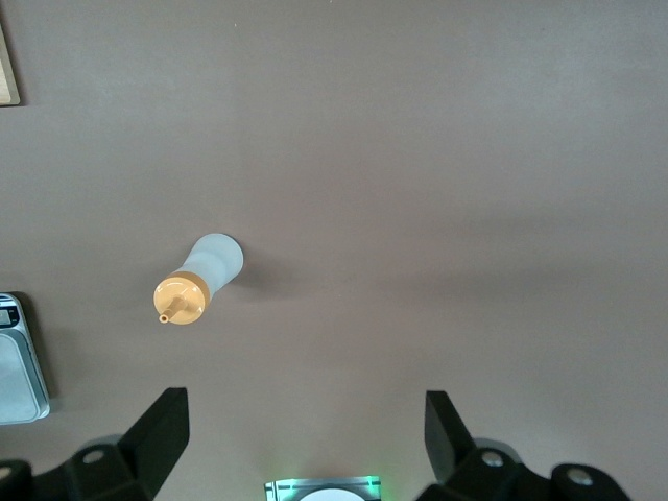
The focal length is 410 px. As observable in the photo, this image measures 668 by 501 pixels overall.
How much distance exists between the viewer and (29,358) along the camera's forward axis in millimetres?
575

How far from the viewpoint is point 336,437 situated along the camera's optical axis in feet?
2.149

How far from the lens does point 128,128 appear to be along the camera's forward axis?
1.695 feet

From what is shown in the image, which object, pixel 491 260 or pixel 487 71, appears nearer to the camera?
pixel 487 71

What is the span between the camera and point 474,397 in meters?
0.639

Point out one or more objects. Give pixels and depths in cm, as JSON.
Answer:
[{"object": "bottle", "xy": [204, 276], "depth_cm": 43.5}]

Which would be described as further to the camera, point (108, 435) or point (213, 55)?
point (108, 435)

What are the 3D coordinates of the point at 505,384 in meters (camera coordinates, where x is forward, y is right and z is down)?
(0.633, 0.266, 0.209)

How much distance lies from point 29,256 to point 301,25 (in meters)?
0.484

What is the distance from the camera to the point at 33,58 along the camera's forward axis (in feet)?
1.616

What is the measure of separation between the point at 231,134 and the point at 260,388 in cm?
38.1

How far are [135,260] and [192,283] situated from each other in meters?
0.211

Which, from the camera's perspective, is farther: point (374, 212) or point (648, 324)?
point (648, 324)

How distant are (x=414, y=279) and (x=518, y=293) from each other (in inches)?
6.14

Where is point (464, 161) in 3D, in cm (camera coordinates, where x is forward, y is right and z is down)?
(53.6, 17.1, -12.1)

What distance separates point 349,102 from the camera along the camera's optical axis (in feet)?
1.683

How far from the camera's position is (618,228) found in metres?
0.565

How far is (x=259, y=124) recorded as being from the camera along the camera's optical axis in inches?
20.41
